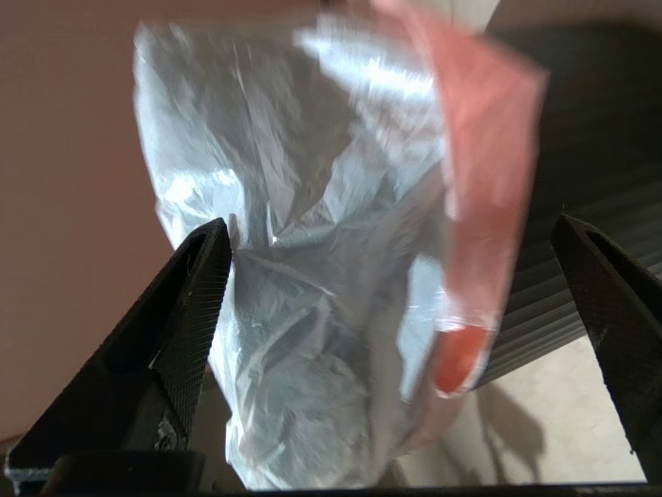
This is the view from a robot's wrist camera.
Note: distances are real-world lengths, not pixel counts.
the point at x=28, y=372 / the point at x=5, y=346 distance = 53 mm
range to the point at x=14, y=298 = 684 mm
depth reading for the point at x=28, y=372 = 715 mm
distance from camera to the point at x=116, y=132 = 669 mm
the point at x=5, y=346 distance to camera = 696 mm
nearest to cam (the point at x=67, y=315|the point at x=580, y=463) = the point at x=580, y=463
